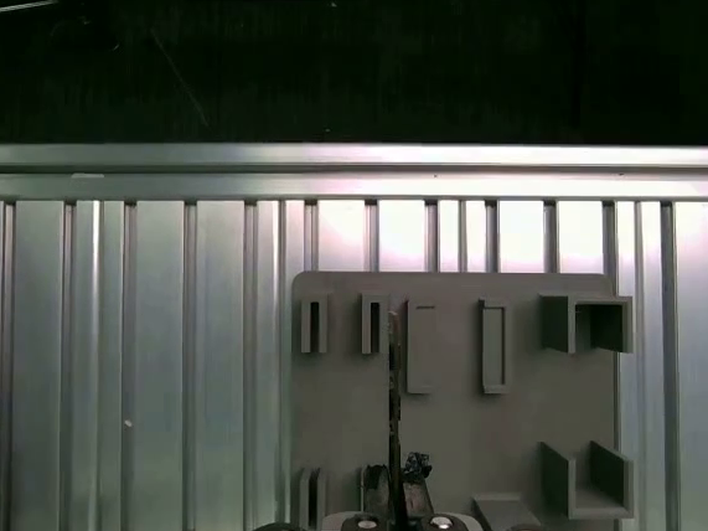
what is distance of the plate near (449, 428) to the camera
I need it in cm. A rough figure will do.
=> 31
Measure how far the plate near (449, 428) and the point at (267, 331) are from each other. I need it in cm. A rough figure will do.
=> 13
Depth of the point at (285, 138) from the viewer, in cm? A rough figure will do.
=> 111
Range to the point at (171, 93), in cm? A rough figure will do.
=> 111
Depth of the point at (267, 331) from the viewer, in cm? A rough figure will do.
=> 32
What's the camera's distance to the point at (42, 434), in cm? A rough figure will do.
=> 31
